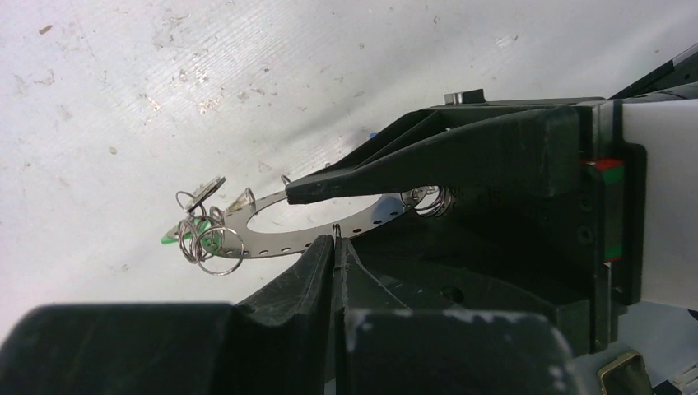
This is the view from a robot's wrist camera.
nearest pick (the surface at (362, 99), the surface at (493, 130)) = surface at (493, 130)
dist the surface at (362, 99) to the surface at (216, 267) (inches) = 9.5
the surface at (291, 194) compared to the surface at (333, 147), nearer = surface at (291, 194)
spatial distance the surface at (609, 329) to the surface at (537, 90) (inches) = 13.5
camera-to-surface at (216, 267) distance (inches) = 15.5
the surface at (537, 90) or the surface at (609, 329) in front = surface at (609, 329)
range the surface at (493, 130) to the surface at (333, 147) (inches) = 10.9
